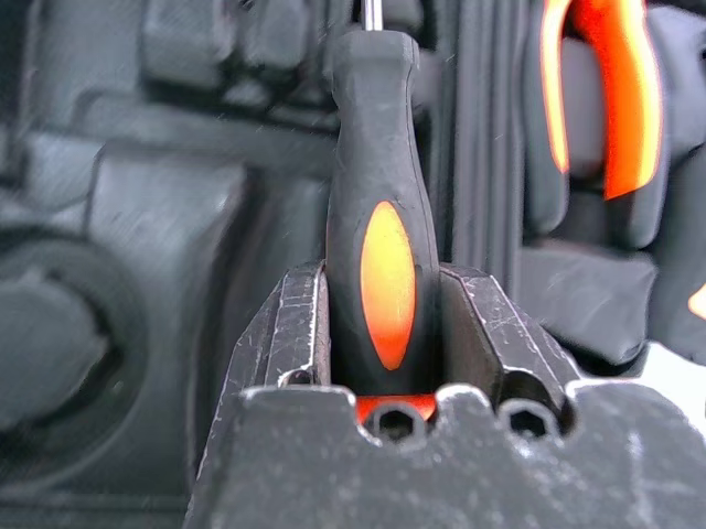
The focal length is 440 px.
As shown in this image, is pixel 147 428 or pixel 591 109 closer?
pixel 147 428

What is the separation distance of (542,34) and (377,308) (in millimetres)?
98

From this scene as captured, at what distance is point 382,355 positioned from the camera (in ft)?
0.259

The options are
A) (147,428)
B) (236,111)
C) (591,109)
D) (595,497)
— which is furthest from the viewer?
(591,109)

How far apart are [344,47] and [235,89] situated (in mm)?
32

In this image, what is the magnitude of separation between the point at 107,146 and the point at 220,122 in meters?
0.026

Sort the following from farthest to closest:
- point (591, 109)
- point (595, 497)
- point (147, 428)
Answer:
point (591, 109) → point (147, 428) → point (595, 497)

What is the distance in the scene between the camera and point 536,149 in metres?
0.121

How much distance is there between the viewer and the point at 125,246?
9.1 cm

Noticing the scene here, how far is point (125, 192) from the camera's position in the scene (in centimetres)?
9.4

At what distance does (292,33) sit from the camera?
0.111 metres

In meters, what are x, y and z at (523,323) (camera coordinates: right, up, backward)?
(0.027, -0.010, -0.068)

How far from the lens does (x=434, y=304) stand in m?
0.083

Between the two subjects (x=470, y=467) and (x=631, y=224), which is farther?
(x=631, y=224)

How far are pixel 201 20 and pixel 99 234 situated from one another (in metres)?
0.057

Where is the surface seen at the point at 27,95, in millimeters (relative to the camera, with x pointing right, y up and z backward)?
(-72, 36, -96)

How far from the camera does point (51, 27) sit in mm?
102

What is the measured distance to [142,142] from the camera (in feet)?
0.329

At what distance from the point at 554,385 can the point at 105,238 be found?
8.8 cm

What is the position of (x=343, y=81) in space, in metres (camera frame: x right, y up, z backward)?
(-0.001, 0.038, -0.092)

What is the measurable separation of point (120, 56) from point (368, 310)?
89 mm

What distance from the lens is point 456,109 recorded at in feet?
0.394

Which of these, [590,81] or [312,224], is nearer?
[312,224]
